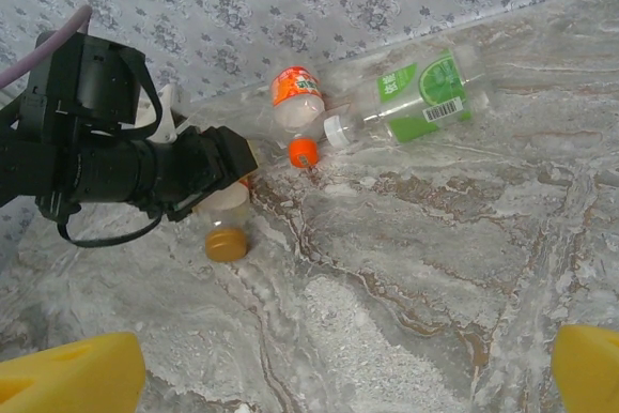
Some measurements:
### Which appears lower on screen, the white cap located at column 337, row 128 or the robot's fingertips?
the robot's fingertips

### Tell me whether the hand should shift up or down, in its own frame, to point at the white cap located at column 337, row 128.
down

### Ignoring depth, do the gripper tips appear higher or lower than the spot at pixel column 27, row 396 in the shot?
higher

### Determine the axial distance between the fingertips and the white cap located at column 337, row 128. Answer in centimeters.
32.8cm

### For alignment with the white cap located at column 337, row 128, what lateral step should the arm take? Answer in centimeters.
0.6cm to the left

